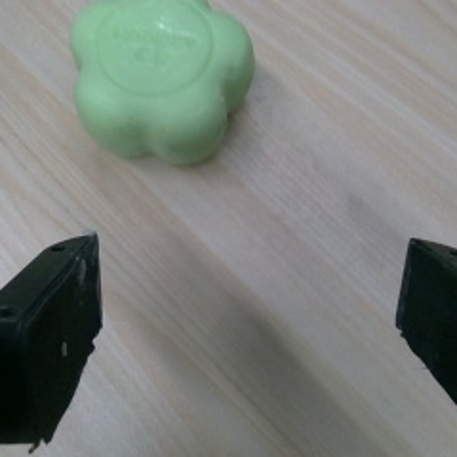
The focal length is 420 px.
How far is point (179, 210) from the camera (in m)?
0.159
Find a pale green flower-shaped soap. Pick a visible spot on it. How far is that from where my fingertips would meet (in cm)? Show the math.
Where the fingertips would meet: pixel (241, 252), depth ≈ 11.2 cm
Pale green flower-shaped soap: pixel (162, 52), depth ≈ 13.4 cm
Ahead = object depth − fingertip depth = 13.4 − 11.2 = 2.2 cm
Right of the fingertips ≈ -2.4 cm
Down from the fingertips ≈ -6.4 cm
Total distance = √(ahead² + right² + down²) = √(2.2² + (-2.4)² + (-6.4)²) = 7.2 cm
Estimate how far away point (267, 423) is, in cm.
14.3
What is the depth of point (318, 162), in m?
0.164
